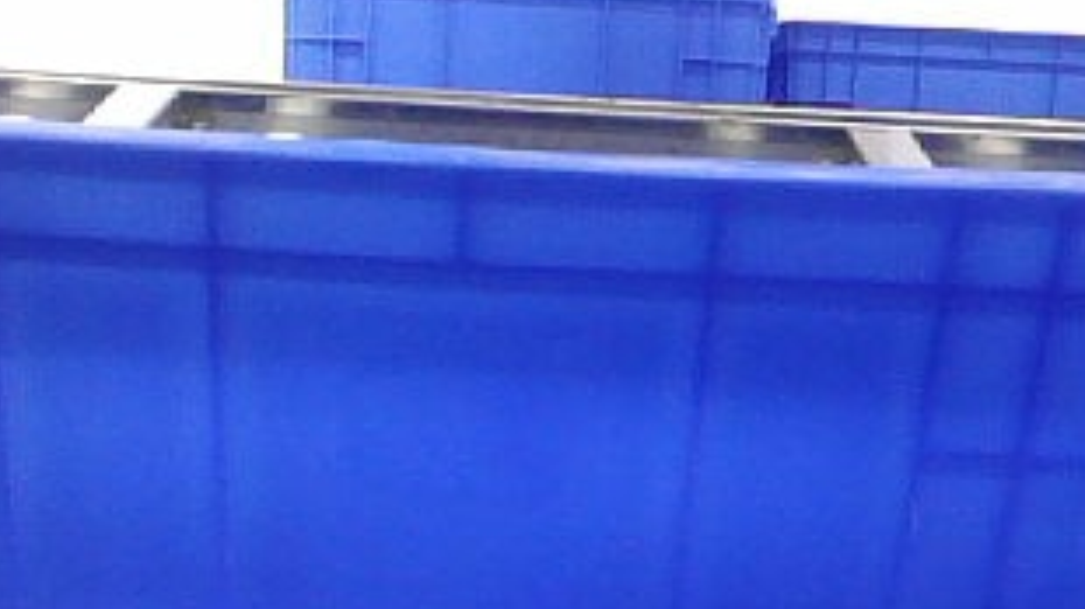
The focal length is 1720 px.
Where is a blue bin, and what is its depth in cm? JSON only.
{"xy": [379, 15], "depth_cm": 147.7}
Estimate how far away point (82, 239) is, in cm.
47.8
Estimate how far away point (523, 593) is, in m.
0.52
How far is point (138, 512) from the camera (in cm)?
51.2
